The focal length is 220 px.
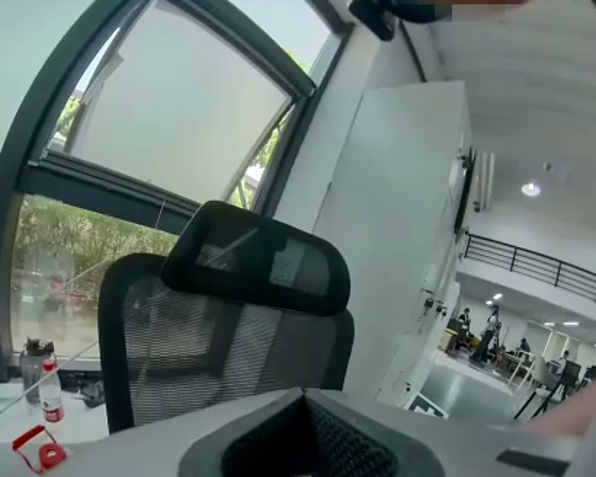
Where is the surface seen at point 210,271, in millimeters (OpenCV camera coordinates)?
(-142, 49, 338)

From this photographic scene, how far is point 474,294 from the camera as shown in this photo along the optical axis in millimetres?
5559

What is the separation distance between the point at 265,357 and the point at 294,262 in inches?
7.69

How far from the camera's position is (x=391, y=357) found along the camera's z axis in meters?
0.499

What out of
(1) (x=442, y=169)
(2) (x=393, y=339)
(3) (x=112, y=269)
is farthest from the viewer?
(1) (x=442, y=169)

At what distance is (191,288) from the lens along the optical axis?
1.060 feet

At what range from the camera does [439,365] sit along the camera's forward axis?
9.497 feet

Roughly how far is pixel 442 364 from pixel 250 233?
419.4 cm

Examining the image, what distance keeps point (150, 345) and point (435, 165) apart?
2.646ft

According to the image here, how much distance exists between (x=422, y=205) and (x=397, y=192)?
0.298ft

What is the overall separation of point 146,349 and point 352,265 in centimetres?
57.4

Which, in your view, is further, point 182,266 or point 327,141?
point 327,141

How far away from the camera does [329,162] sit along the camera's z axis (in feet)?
2.877

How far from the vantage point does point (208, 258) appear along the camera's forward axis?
1.099 ft

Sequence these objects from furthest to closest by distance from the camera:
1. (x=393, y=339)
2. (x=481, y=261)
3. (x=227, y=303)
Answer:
(x=481, y=261) → (x=393, y=339) → (x=227, y=303)

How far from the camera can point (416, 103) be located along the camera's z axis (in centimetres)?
70.5

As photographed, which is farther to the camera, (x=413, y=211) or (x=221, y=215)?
(x=413, y=211)

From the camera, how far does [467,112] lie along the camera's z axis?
26.55 inches

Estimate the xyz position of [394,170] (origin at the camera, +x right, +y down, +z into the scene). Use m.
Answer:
(0.305, -0.224, 0.680)

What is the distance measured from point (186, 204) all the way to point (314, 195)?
47.5cm

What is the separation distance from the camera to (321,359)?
437mm

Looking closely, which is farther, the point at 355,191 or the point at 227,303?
the point at 355,191

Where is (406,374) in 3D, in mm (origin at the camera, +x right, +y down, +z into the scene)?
(515, 614, 832)
